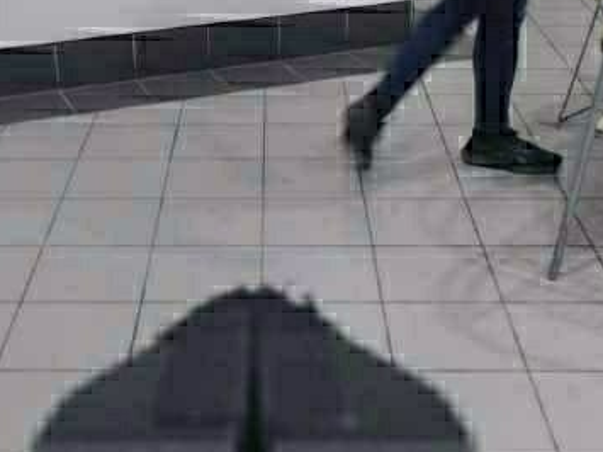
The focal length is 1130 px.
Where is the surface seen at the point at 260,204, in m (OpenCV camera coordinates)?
(-0.106, -0.054, 2.892)

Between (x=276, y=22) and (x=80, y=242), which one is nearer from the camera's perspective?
(x=80, y=242)

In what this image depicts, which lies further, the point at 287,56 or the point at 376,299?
the point at 287,56

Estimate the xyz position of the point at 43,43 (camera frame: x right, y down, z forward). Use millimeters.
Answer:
(-807, -570, 3520)

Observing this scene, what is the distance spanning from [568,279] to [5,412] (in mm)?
1265

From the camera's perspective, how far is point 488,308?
8.040 feet

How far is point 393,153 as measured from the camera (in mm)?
3172

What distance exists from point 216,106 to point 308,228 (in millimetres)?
856

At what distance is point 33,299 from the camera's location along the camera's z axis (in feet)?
8.139

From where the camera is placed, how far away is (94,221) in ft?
9.213

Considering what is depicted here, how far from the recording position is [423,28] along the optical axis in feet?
9.733

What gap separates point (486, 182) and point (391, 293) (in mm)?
642

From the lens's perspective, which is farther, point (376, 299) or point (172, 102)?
point (172, 102)

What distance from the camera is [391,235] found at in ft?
8.999

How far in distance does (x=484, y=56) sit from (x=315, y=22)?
1.019 m

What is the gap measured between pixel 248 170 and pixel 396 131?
0.506 meters

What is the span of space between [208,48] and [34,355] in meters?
1.692

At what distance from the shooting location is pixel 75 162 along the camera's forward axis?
312.8 centimetres

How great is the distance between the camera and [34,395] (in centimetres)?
216.6

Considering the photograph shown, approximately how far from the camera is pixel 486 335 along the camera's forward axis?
2.355m

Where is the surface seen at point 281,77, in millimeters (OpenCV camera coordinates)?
(-69, -487, 3717)
